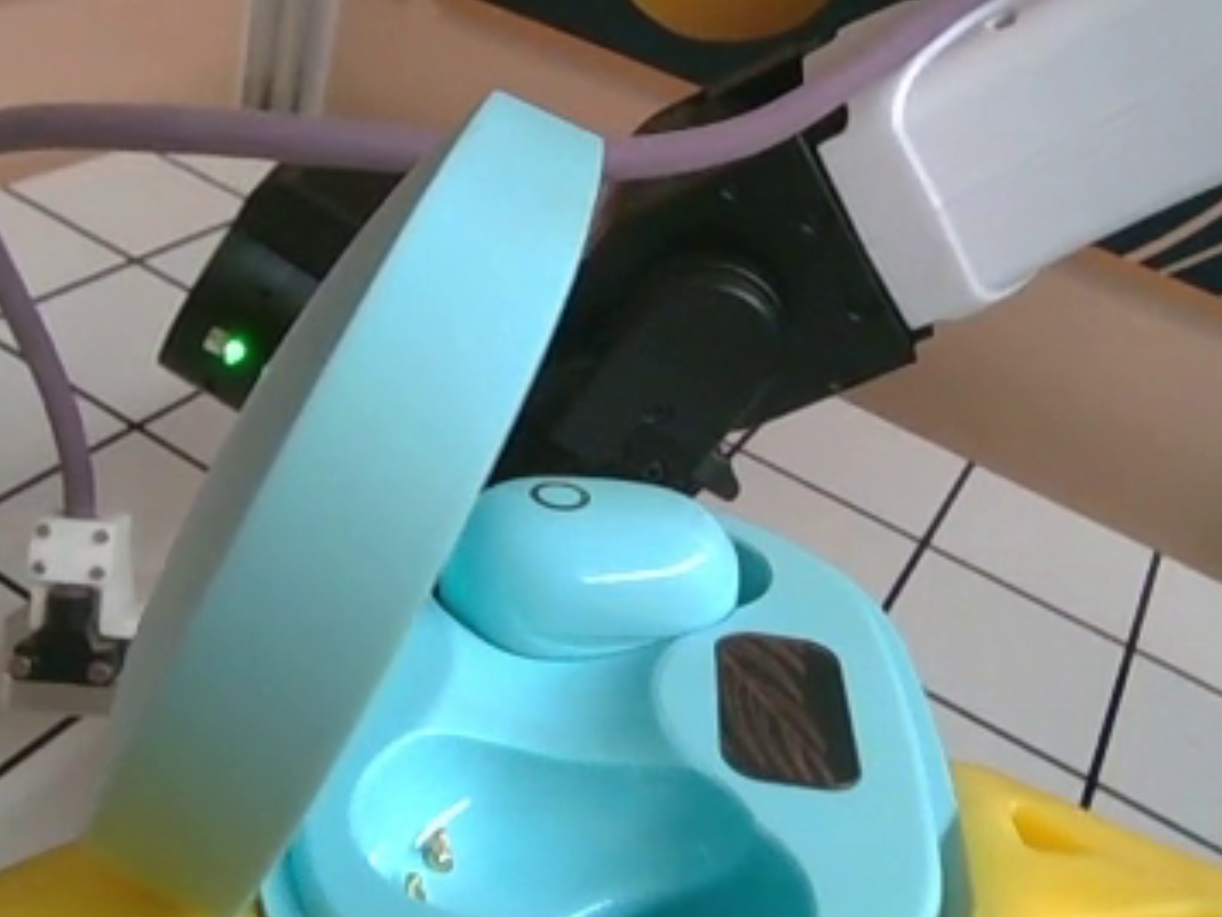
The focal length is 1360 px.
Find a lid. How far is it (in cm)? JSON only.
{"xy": [344, 485], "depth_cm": 6.5}
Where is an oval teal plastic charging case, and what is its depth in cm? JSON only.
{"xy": [619, 901], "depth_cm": 7.8}
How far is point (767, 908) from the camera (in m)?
0.074
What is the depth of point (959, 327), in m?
0.762
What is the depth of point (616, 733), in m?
0.083
